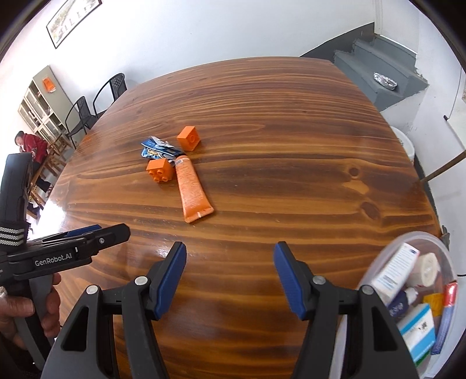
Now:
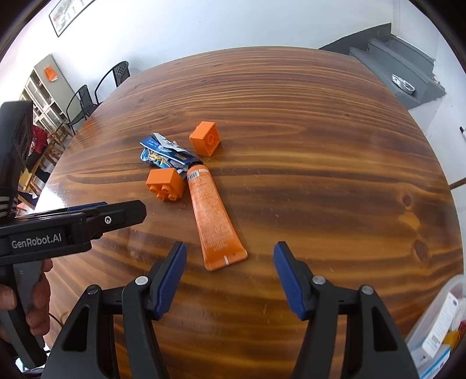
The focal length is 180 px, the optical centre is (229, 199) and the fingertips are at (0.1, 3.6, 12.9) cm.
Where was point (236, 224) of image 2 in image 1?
[207, 192]
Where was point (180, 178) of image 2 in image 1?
[170, 165]
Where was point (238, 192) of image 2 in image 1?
[210, 172]
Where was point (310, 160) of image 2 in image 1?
[264, 148]
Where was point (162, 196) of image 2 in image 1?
[157, 178]
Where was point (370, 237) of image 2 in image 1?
[312, 198]
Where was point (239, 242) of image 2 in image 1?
[208, 202]
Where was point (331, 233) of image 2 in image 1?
[276, 195]
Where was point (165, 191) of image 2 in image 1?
[159, 174]
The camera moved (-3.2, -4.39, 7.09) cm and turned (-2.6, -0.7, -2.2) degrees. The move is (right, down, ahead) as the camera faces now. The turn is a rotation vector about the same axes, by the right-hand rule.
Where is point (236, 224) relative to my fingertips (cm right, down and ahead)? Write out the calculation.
In image 1: (207, 192)
Lens distortion: small
Corrected for the turn = (207, 192) rotated by (2.6, 0.7, 2.2) degrees = (210, 183)
Parallax in y = 183 - 224 = -41 px
Pixels from centre = 183 - 199 = -16 px
Depth = (focal length * move down - pixels from centre * move ahead) / parallax = (180 * (-4.39) - (-16) * 7.09) / (-41) = (-790.2 - (-113.44)) / (-41) = -676.76 / (-41) = 16.5 cm
Right of the camera = (x - centre x) * depth / focal length = (236 - 229) * 16.5 / 180 = 0.6 cm
Down from the camera = (y - centre y) * depth / focal length = (224 - 199) * 16.5 / 180 = 2.3 cm
Offset = (right, down, depth) - fingertips = (0.6, 2.3, 16.5) - (0.1, 3.6, 12.9) = (0.5, -1.3, 3.6) cm
Between the fingers? no
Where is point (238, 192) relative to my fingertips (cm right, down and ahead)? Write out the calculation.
In image 1: (210, 172)
Lens distortion: small
Corrected for the turn = (210, 172) rotated by (2.6, 0.7, 2.2) degrees = (213, 163)
Parallax in y = 163 - 192 = -29 px
Pixels from centre = 163 - 199 = -36 px
Depth = (focal length * move down - pixels from centre * move ahead) / parallax = (180 * (-4.39) - (-36) * 7.09) / (-29) = (-790.2 - (-255.24)) / (-29) = -534.96 / (-29) = 18.4 cm
Right of the camera = (x - centre x) * depth / focal length = (238 - 229) * 18.4 / 180 = 0.9 cm
Down from the camera = (y - centre y) * depth / focal length = (192 - 199) * 18.4 / 180 = -0.7 cm
Offset = (right, down, depth) - fingertips = (0.9, -0.7, 18.4) - (0.1, 3.6, 12.9) = (0.8, -4.3, 5.5) cm
Between the fingers? no
